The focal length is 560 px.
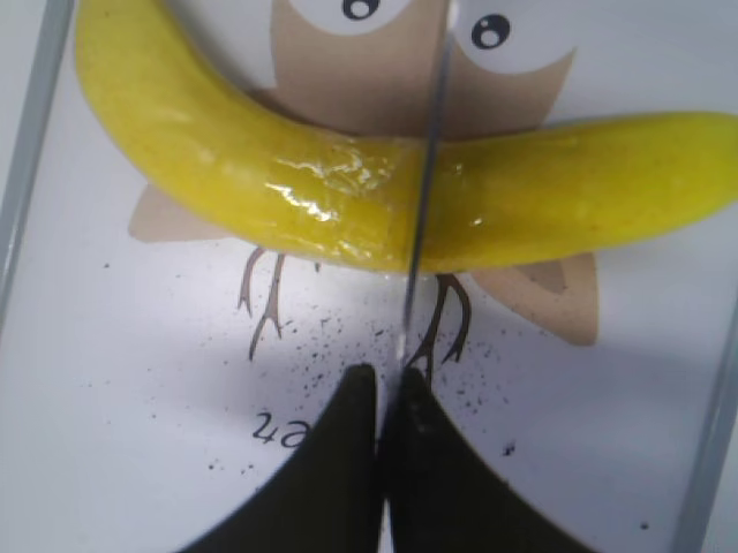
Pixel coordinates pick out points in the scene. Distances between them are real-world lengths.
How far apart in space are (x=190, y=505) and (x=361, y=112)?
0.120m

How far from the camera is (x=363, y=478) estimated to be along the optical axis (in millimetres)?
82

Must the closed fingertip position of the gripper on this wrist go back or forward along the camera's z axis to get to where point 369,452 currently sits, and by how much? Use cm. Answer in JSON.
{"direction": "back", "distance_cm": 2.6}

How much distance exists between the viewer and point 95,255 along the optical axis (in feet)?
0.516

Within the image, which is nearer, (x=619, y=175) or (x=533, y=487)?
(x=619, y=175)

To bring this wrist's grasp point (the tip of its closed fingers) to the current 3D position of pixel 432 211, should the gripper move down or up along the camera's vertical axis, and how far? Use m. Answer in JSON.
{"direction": "up", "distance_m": 0.043}

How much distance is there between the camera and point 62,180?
15.6 cm

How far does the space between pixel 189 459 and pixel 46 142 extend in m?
0.096

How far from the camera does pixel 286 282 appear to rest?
157 millimetres

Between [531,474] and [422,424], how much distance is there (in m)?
0.084

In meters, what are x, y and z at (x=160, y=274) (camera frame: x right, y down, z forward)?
(-0.058, 0.004, 0.157)

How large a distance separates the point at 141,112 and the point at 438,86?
0.077m

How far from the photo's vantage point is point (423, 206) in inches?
4.83

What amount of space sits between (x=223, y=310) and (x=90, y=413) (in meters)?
0.047

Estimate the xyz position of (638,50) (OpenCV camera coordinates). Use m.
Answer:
(0.073, -0.057, 0.156)

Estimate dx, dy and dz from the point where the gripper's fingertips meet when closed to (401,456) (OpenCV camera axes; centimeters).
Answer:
(0.3, -0.1, -3.0)

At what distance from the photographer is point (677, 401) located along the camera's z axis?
159 millimetres

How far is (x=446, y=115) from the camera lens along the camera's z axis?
0.510 ft

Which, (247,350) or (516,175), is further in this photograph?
(247,350)

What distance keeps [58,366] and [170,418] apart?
34mm

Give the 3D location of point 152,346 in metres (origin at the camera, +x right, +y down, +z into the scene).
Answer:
(-0.061, 0.024, 0.158)

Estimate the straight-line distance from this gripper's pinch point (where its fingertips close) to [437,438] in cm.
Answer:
3.4

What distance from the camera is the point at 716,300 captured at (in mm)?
158

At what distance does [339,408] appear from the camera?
0.098 metres

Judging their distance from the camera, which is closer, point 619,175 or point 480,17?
point 619,175
